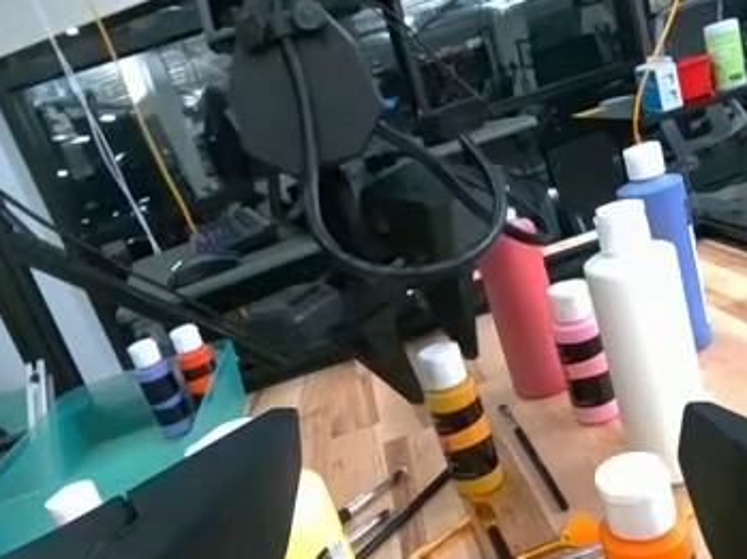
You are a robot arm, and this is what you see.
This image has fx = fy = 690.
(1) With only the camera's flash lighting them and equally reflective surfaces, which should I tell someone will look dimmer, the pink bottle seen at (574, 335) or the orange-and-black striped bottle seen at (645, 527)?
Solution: The pink bottle.
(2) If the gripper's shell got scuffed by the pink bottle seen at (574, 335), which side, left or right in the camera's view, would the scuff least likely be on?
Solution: Left.
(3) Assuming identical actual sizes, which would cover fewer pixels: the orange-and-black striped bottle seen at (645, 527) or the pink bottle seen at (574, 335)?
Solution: The pink bottle.
